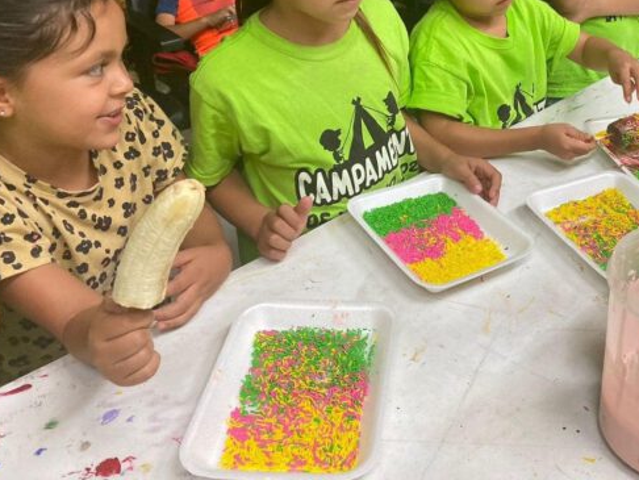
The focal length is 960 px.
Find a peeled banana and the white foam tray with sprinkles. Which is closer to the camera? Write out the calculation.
Peeled banana: at (157, 245), depth ~ 68.2 cm
White foam tray with sprinkles: at (237, 370), depth ~ 78.1 cm
Depths: 68.2 < 78.1
Closer: peeled banana
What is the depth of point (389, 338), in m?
0.803
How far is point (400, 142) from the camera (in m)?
1.178
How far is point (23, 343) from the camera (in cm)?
99.2
